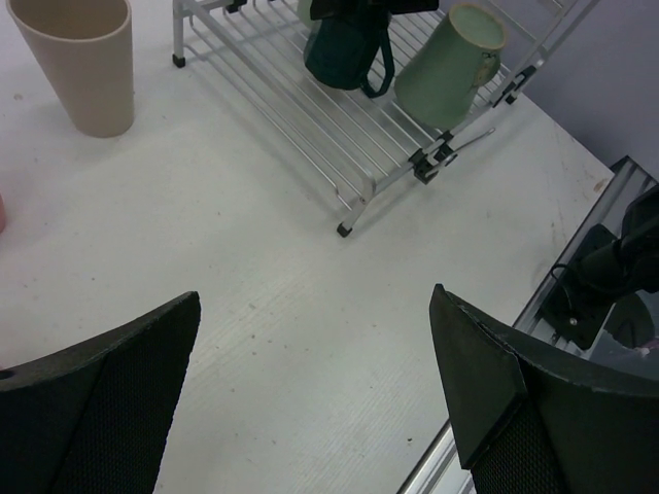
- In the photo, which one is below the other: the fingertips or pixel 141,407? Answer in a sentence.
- Pixel 141,407 appears below the fingertips in the photo.
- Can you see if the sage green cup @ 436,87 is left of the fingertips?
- No
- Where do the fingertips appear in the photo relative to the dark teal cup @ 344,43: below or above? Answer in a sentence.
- In the photo, the fingertips are below the dark teal cup @ 344,43.
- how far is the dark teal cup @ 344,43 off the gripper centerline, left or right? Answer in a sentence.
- To line the gripper up with the dark teal cup @ 344,43, it needs to move 2.0 centimeters right.
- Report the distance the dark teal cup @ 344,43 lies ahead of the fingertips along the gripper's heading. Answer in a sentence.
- For the fingertips to be even with the dark teal cup @ 344,43, the arm must advance 37.0 centimeters.
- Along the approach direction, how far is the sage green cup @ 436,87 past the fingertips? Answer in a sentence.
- The along-axis distance from the fingertips to the sage green cup @ 436,87 works out to 37.3 centimeters.
